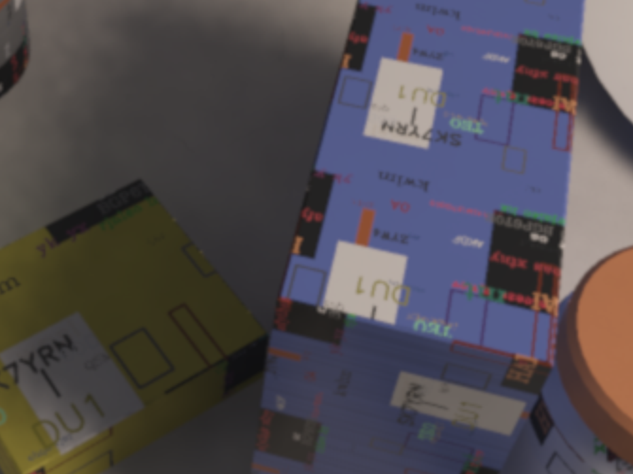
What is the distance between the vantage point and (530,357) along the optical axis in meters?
0.251

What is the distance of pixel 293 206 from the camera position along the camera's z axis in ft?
1.508

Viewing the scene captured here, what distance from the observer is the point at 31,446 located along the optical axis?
0.357 m

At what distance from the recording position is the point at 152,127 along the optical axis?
0.476 m

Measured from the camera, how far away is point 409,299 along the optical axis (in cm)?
25.6

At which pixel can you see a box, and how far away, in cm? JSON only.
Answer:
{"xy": [89, 340], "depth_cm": 38.1}

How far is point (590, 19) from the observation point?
516mm
